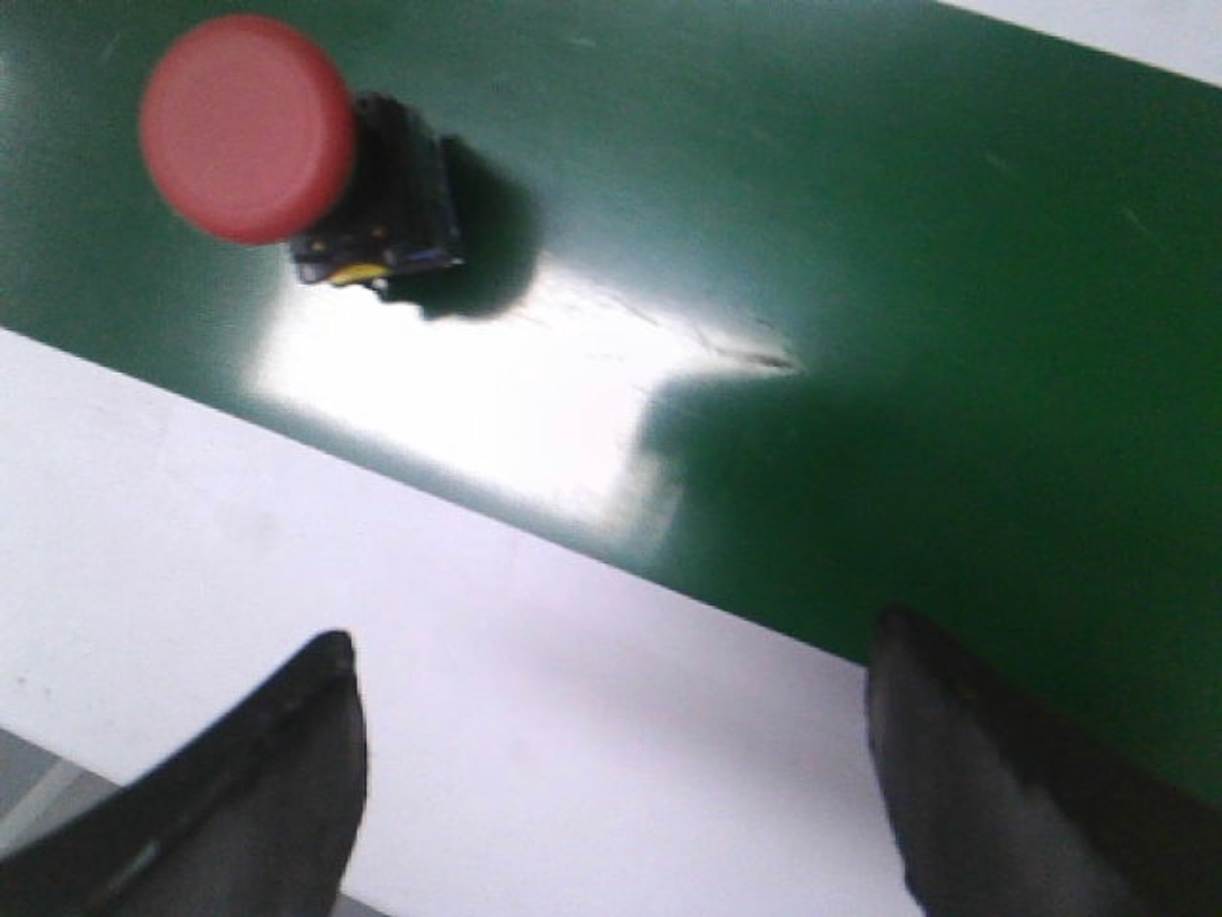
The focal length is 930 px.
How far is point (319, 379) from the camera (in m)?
0.230
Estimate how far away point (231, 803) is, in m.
0.080
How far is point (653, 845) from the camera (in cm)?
29.4
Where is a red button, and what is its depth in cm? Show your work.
Position in the image: (249, 132)
Edges: (173, 205), (324, 54)
Size in the image = sqrt((324 - 173)^2 + (205 - 54)^2) = 214 px
Real size: about 3.7 cm
Distance = focal length * real size / size in the image = 930 * 3.7 / 214 = 16.1 cm
